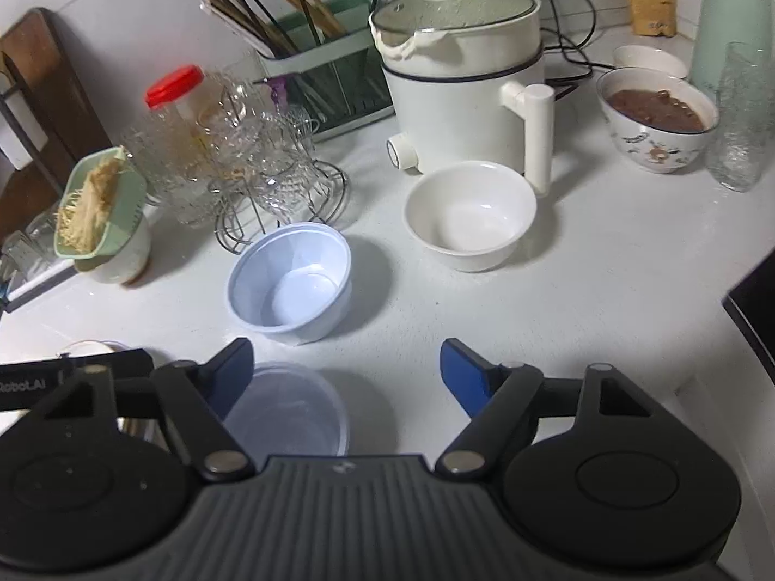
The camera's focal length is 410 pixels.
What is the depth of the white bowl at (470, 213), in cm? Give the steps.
Real size: about 10.2 cm
Opposite edges: (437, 252), (505, 166)
Size in pixels = sqrt((505 - 437)^2 + (252 - 166)^2) = 110 px
Depth = focal length * real size / size in pixels = 410 * 10.2 / 110 = 38.0 cm
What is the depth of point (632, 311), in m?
0.267
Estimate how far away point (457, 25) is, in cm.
28.7
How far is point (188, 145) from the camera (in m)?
0.452
